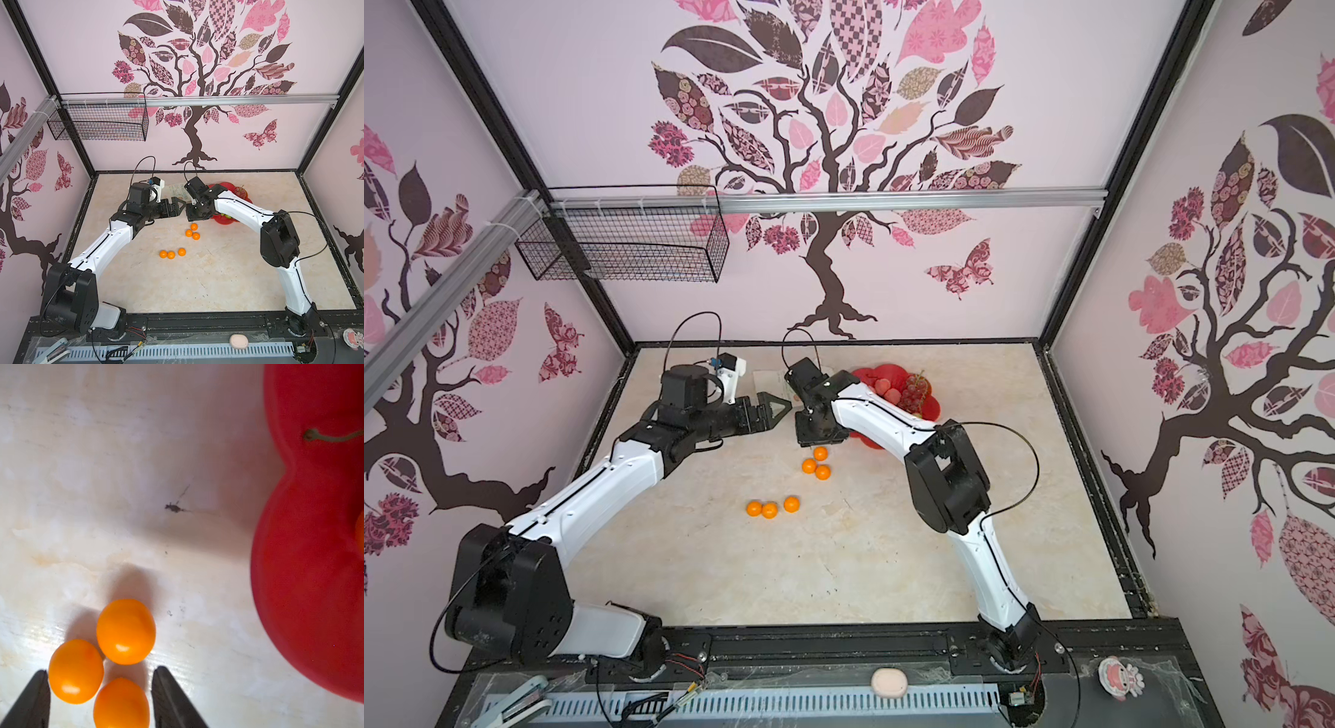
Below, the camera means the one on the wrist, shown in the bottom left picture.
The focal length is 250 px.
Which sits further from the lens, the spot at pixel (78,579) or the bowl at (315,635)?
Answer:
The spot at pixel (78,579), by depth.
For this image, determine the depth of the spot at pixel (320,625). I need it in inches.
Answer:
Estimated at 5.1 in.
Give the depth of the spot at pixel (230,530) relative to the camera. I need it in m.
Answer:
I'd estimate 0.156 m.
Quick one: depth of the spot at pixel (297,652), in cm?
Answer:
I'd estimate 11.5 cm.
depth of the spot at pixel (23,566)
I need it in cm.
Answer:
The spot at pixel (23,566) sits about 14.2 cm away.
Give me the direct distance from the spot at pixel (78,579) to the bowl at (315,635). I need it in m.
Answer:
Around 0.118 m.
